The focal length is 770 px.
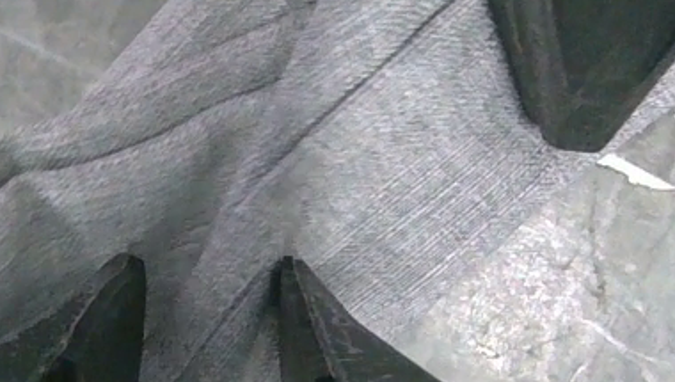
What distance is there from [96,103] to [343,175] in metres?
0.049

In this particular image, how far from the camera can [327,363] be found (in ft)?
0.303

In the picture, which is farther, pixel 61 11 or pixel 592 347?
pixel 592 347

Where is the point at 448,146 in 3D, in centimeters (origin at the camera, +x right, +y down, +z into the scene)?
(2.0, -0.8, 14.9)

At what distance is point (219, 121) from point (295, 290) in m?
0.039

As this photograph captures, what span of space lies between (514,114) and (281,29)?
0.154 feet

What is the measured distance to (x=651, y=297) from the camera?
174mm

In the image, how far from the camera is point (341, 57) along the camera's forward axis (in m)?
0.142

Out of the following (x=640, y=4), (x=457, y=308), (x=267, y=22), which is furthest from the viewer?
(x=457, y=308)

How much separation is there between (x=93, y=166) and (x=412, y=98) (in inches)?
2.41

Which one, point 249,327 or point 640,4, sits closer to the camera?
point 640,4

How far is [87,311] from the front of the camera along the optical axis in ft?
0.345

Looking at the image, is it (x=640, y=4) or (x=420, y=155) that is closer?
(x=640, y=4)

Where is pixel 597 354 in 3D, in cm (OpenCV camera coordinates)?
(5.6, 3.6, 17.6)

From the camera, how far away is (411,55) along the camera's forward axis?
14.3cm

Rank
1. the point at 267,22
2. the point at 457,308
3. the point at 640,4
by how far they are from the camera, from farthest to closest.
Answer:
the point at 457,308, the point at 267,22, the point at 640,4

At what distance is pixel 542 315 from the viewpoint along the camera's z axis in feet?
0.568

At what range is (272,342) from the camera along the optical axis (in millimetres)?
156

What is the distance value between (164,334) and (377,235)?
47 mm

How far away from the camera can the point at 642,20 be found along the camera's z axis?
128mm

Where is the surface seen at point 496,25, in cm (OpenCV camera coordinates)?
(2.7, -2.9, 13.7)

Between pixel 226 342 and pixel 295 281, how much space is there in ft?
0.114

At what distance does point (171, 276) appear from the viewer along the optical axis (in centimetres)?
15.0
